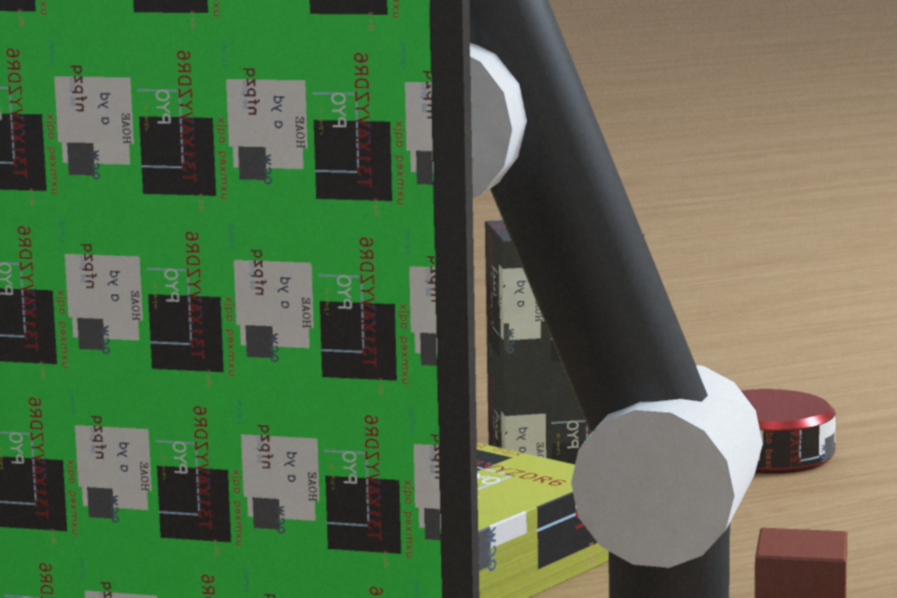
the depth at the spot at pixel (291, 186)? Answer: around 0.64 m
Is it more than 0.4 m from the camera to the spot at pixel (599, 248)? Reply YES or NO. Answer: YES
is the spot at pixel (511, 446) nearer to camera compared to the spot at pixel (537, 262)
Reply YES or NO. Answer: NO
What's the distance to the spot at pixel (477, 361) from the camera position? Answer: around 1.77 m
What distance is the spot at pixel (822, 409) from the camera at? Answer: around 1.50 m
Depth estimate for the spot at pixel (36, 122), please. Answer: around 0.65 m
